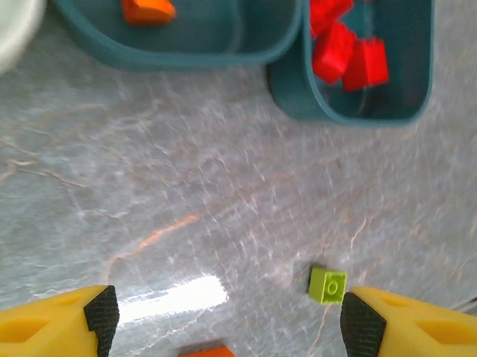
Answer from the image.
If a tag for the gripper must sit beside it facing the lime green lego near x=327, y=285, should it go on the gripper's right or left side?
right
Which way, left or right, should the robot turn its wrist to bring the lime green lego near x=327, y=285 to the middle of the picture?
right
